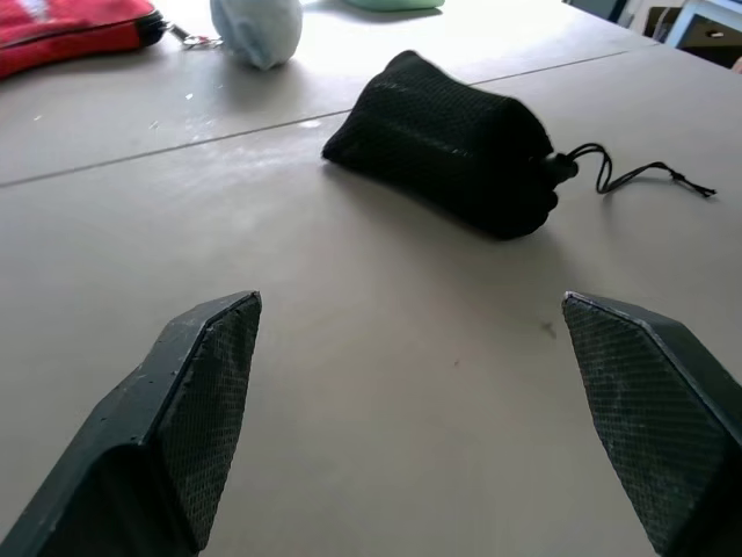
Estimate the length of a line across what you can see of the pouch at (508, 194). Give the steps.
Physical span ≈ 6.1 cm
Endpoints: (491, 235), (540, 122)
Span in the image = √((540 - 491)² + (235 - 122)²) = 123 px
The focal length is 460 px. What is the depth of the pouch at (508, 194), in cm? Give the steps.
Depth = focal length × physical span / span in the image = 460 × 6.1 / 123 = 22.8 cm
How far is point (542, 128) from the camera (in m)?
0.230
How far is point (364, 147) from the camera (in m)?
0.255
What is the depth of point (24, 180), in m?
0.215
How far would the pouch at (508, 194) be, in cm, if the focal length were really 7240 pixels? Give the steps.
Depth = focal length × physical span / span in the image = 7240 × 6.1 / 123 = 359.1 cm
